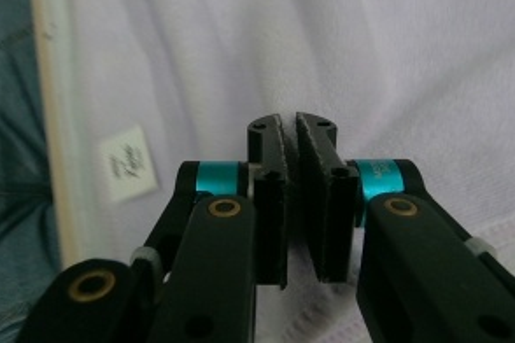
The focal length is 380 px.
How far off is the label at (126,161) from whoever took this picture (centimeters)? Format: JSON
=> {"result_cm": 15.8}
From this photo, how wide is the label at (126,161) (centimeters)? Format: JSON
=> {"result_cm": 2.0}
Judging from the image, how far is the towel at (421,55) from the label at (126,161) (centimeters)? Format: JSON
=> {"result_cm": 13.6}
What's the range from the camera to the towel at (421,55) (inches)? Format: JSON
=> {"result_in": 6.6}
